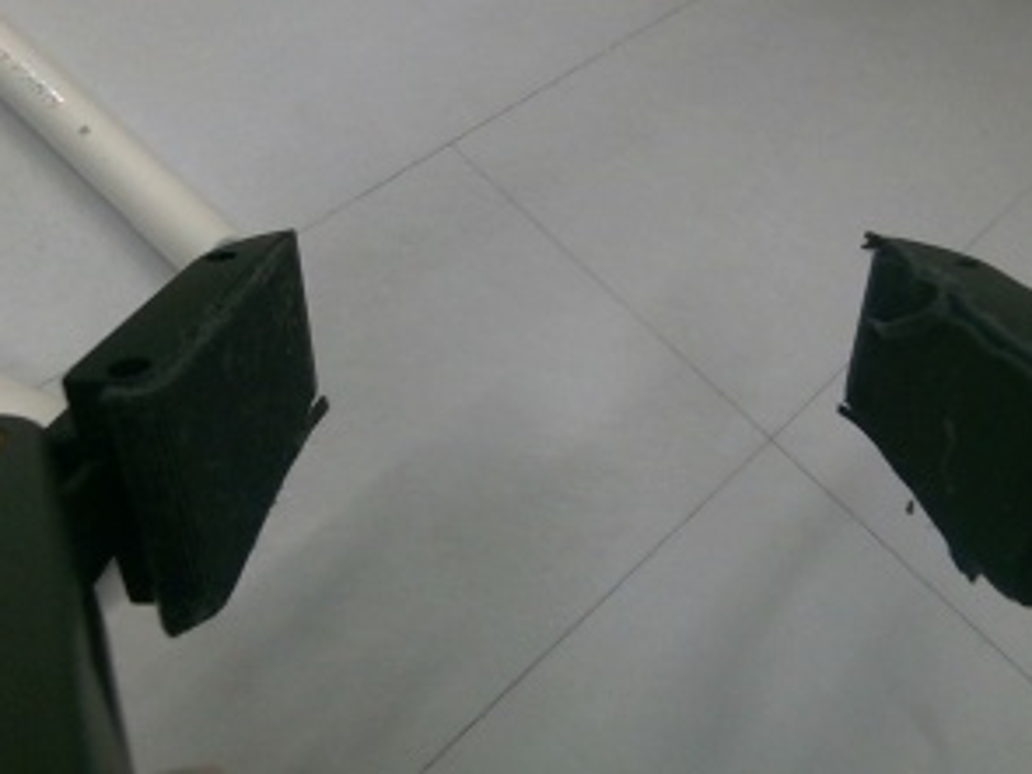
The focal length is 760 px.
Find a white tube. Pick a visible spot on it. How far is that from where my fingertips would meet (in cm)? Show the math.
Where the fingertips would meet: at (565, 321), depth ≈ 10.8 cm
White tube: at (141, 187), depth ≈ 14.4 cm
Ahead = object depth - fingertip depth = 14.4 - 10.8 = 3.6 cm
Right of the fingertips ≈ -7.9 cm
Down from the fingertips ≈ -2.7 cm
Straight-line distance = √(ahead² + right² + down²) = √(3.6² + (-7.9)² + (-2.7)²) = 9.1 cm
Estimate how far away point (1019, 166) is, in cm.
17.3
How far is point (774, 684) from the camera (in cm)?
11.7
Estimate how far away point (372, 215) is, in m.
0.16
